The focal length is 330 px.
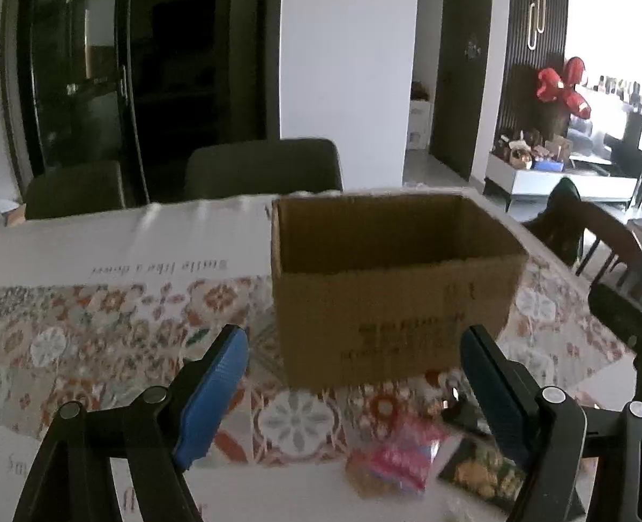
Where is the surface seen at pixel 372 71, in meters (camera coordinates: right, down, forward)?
(0.211, -0.826, 1.255)

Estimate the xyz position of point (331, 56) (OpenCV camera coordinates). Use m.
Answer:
(0.027, -0.856, 1.198)

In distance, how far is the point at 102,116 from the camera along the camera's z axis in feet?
4.15

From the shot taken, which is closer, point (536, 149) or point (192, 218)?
point (192, 218)

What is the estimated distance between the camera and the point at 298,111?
1.32 metres

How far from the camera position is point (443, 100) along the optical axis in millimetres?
2997

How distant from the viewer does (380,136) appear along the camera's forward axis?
1443 mm

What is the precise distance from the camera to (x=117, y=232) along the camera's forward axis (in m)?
0.60

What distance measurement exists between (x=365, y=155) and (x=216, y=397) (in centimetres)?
152.0

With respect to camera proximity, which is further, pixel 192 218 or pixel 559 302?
pixel 192 218

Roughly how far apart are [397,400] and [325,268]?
18.1cm

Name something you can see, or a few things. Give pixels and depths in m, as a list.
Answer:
- patterned tablecloth (90, 333): 0.377 m
- open cardboard box (390, 284): 0.247 m

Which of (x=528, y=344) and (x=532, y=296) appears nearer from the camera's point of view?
(x=528, y=344)

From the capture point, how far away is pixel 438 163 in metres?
3.21

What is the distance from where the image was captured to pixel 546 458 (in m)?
0.05

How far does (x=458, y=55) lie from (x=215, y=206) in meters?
3.12

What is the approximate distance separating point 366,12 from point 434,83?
2.47 metres

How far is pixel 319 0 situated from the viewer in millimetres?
1044
